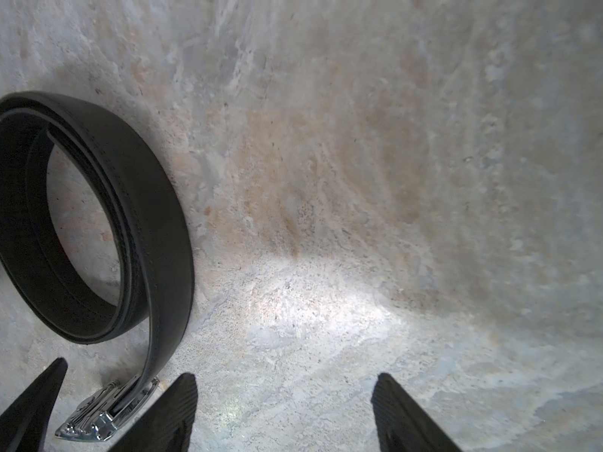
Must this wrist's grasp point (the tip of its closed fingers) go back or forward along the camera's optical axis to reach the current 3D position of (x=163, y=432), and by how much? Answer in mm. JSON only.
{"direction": "back", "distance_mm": 30}

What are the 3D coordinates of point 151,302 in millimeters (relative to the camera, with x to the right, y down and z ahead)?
(-82, 39, 131)

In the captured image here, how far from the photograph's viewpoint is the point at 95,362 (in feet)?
0.724

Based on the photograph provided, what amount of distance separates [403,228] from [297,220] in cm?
5.0

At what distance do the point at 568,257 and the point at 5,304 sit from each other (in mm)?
458

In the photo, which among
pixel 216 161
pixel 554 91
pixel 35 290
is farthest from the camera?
pixel 35 290

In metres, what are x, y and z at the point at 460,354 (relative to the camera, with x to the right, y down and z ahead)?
(0.074, 0.057, 0.123)

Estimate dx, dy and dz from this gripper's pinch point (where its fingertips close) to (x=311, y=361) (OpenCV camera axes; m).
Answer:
(0.012, 0.020, 0.056)

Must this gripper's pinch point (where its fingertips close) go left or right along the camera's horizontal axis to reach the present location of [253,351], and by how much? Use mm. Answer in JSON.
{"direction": "left", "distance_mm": 26}

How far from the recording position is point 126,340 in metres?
0.199

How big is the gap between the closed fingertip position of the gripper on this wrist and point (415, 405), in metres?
0.044

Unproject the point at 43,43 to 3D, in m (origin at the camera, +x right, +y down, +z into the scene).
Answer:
(-0.170, -0.112, 0.160)

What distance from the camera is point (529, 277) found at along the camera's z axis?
0.358 feet

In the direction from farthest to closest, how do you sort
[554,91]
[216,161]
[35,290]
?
[35,290]
[216,161]
[554,91]

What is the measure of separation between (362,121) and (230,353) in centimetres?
15.4

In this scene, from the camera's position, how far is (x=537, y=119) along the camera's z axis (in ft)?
0.324

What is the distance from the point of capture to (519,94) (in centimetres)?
9.9

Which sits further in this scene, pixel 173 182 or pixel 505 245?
pixel 173 182

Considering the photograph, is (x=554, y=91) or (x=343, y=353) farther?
(x=343, y=353)

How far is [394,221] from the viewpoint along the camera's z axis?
0.119 metres

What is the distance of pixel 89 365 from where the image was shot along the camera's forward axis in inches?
8.84

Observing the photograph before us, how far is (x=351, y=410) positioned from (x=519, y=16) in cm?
18.1

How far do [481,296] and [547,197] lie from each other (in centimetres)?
4.3

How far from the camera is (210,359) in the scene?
0.174 metres

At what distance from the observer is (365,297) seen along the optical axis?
5.14 inches
